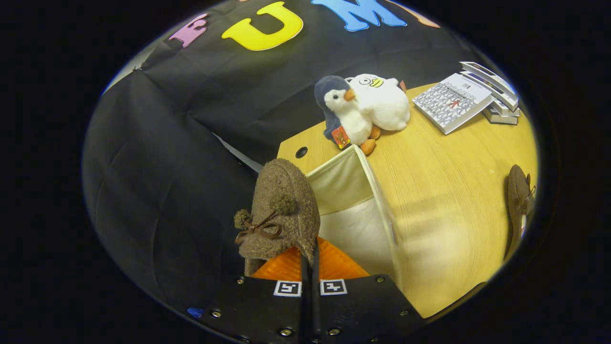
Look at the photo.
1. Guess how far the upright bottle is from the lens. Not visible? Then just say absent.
absent
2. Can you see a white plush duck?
Yes
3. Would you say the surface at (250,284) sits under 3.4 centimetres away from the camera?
No
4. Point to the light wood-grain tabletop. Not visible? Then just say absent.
(444,191)
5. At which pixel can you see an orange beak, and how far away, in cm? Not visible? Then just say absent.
(349,95), 29.0 centimetres
